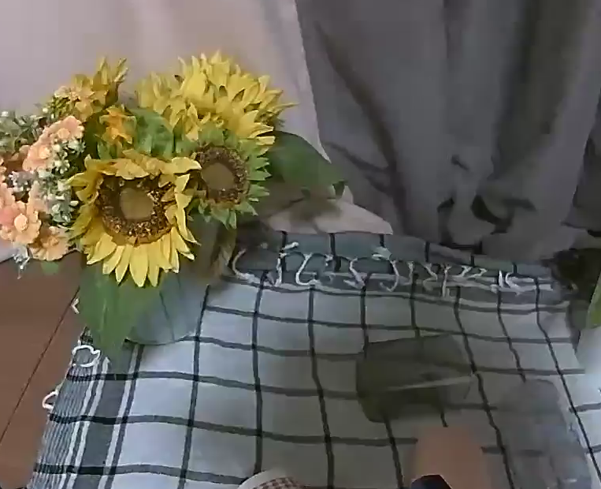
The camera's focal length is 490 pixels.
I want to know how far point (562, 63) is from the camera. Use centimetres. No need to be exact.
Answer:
42
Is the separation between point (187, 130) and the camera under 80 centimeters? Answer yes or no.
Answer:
Yes.
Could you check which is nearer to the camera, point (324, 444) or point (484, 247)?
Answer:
point (324, 444)
